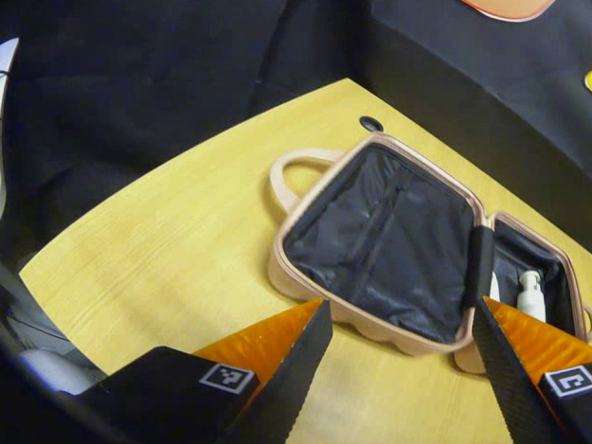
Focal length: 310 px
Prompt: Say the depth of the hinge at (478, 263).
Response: Around 11.8 inches.

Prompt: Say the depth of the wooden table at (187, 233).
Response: Around 11.1 inches.

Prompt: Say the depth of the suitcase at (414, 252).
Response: Around 11.9 inches.

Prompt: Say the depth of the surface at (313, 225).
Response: Around 10.7 inches.

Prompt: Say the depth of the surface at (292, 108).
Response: Around 18.3 inches.

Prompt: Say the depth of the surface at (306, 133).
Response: Around 17.4 inches.

